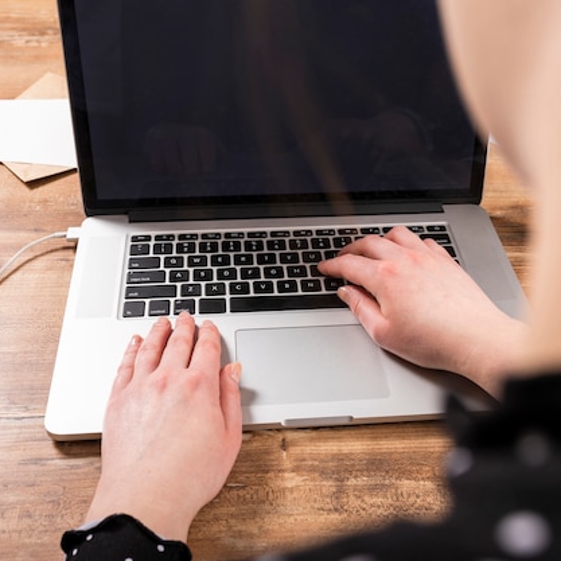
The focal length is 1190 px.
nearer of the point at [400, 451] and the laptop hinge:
The point at [400, 451]
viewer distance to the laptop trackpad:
34.5 in
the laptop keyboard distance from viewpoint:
37.6 in
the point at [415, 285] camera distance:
35.7 in
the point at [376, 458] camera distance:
32.8 in
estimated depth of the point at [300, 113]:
37.6 in
